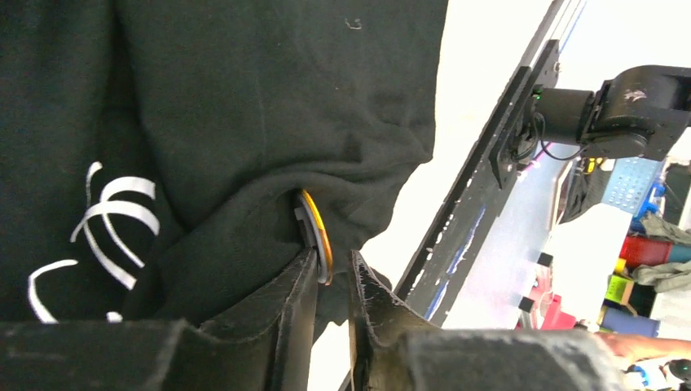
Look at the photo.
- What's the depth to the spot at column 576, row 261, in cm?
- 226.4 cm.
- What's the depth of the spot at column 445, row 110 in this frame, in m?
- 0.289 m.
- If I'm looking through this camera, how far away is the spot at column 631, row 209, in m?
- 0.923 m.
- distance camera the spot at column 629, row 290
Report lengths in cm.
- 216.9 cm.
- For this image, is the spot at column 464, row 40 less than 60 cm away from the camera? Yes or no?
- Yes.
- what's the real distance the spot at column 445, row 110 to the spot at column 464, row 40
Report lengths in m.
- 0.057 m.
